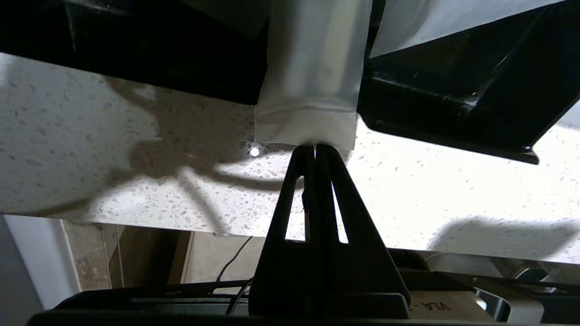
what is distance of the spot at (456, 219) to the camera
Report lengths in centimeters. 22.2 cm
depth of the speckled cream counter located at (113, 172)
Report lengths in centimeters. 16.6 cm
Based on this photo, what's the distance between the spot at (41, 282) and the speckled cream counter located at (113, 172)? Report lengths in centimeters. 58.8 cm
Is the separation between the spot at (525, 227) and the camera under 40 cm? yep
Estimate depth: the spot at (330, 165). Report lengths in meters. 0.118 m
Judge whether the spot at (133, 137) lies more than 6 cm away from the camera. yep
